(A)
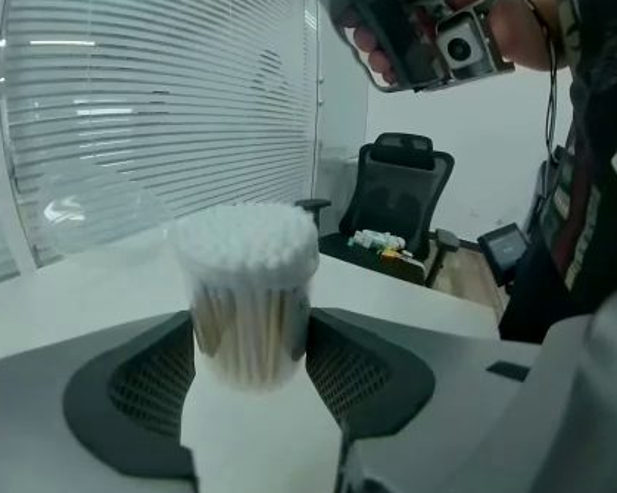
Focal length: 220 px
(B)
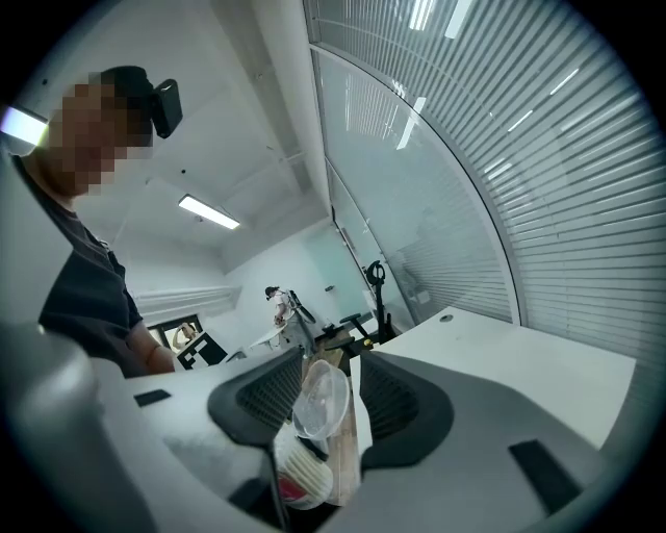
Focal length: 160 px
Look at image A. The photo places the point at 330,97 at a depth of 993 mm.
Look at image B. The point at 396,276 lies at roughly 1285 mm from the camera.
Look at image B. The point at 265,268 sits 3191 mm from the camera.
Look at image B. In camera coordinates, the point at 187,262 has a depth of 2367 mm.
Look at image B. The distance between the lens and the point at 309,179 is 3186 mm.
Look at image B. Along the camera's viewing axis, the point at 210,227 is 2602 mm out.
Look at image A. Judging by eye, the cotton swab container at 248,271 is 61 mm from the camera.
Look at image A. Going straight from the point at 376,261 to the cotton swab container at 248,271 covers 987 mm.
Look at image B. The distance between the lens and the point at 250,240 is 3257 mm.
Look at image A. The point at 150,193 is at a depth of 378 mm.
